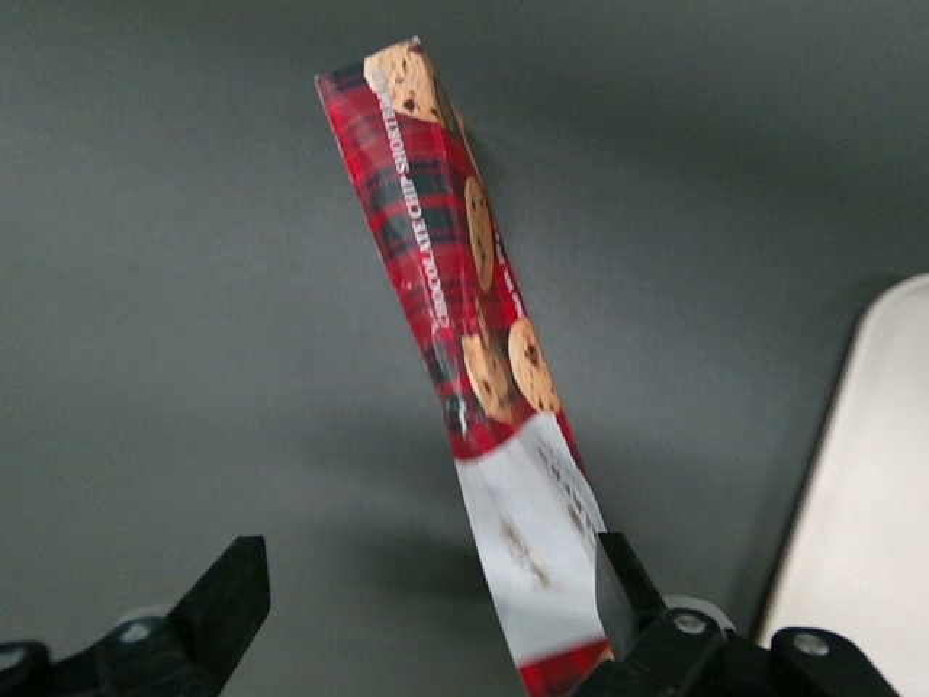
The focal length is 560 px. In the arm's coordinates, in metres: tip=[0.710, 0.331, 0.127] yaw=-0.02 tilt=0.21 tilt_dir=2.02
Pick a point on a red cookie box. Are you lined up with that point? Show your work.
Red cookie box: pixel (472, 349)
Going straight down, the gripper lands at: (466, 466)
Offset right in the picture ~ 0.011 m
Offset up in the picture ~ 0.055 m
Picture right, in the arm's axes = (cos(yaw), sin(yaw)) = (cos(-0.02), sin(-0.02)) = (1.000, -0.020)
Picture up, in the arm's axes = (-sin(yaw), cos(yaw)) = (0.020, 1.000)
Move = offset right * picture right + offset up * picture up = 0.011 * (1.000, -0.020) + 0.055 * (0.020, 1.000) = (0.012, 0.055) m
Target = tip + move = (0.710, 0.331) + (0.012, 0.055) = (0.722, 0.386) m
Distance to move = sqrt(0.012**2 + 0.055**2) = 0.056 m
Lined up (within 0.02 m)? 0.056 >= 0.02, so no
